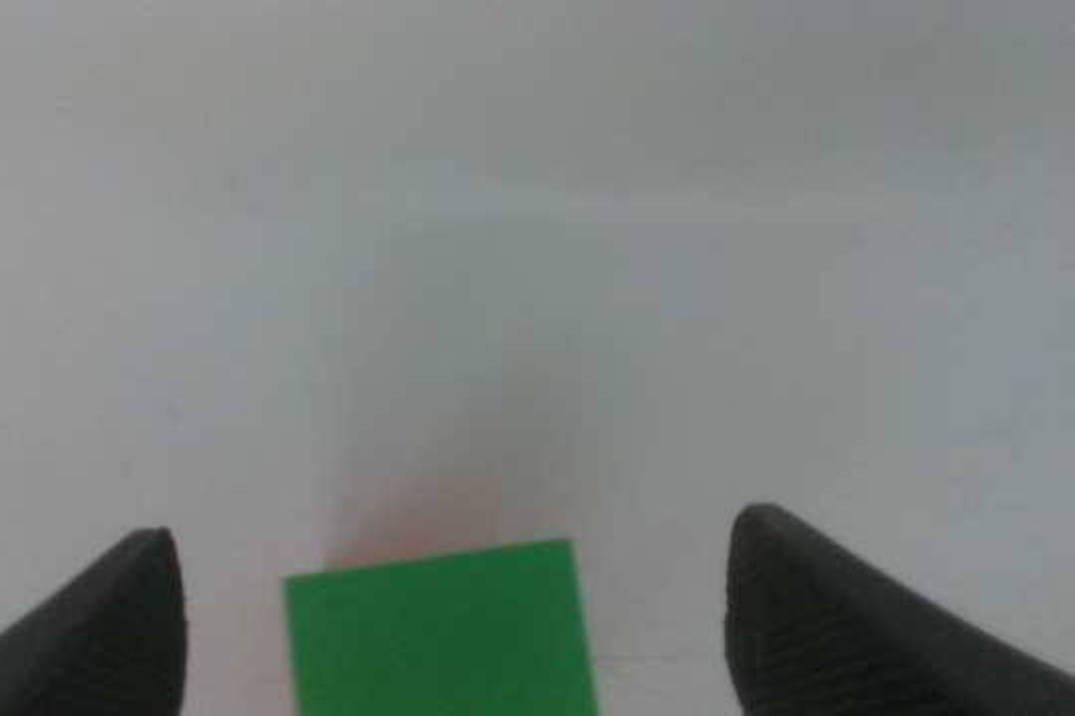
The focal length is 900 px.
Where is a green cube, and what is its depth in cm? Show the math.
Pixel: (434, 635)
Edge pixels: (292, 662), (583, 626)
Apparent size = √((583 − 292)² + (662 − 626)²) = 293 px
True size ≈ 5.0 cm
Distance = focal length × true size / apparent size = 900 × 5.0 / 293 = 15.4 cm
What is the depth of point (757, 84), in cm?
27.6
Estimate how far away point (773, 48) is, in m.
0.28
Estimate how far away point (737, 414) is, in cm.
25.5
